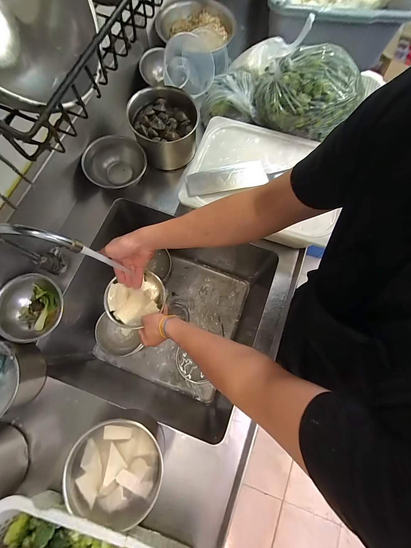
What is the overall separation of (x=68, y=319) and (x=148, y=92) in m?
0.731

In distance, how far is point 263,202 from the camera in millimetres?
406

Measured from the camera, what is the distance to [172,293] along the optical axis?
38.37 inches

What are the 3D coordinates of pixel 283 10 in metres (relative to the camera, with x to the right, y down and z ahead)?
(0.224, -0.754, 0.680)

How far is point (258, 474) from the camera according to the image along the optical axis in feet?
4.094

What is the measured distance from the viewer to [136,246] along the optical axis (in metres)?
0.495

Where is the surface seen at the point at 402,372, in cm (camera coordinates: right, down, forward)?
(16.3, 8.1, 19.7)

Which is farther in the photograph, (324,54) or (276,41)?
(276,41)

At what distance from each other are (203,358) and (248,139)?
0.596 metres

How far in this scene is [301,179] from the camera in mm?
336

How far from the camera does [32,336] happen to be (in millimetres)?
560

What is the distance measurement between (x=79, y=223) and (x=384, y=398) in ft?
2.726

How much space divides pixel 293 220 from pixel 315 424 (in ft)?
1.017

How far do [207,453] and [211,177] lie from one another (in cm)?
66.1

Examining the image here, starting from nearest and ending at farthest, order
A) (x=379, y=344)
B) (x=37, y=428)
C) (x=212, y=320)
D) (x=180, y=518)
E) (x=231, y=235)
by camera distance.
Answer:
(x=379, y=344)
(x=231, y=235)
(x=180, y=518)
(x=37, y=428)
(x=212, y=320)

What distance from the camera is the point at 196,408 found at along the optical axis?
0.805 metres

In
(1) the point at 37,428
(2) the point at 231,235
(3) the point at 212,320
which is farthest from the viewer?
(3) the point at 212,320

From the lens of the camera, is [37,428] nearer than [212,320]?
Yes

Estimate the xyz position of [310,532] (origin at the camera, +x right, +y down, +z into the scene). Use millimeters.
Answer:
(512, 1259, 1155)

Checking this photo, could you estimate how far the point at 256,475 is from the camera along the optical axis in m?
1.247

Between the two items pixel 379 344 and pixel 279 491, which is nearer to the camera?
pixel 379 344

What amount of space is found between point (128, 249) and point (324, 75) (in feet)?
2.024

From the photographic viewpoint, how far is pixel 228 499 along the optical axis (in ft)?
1.695
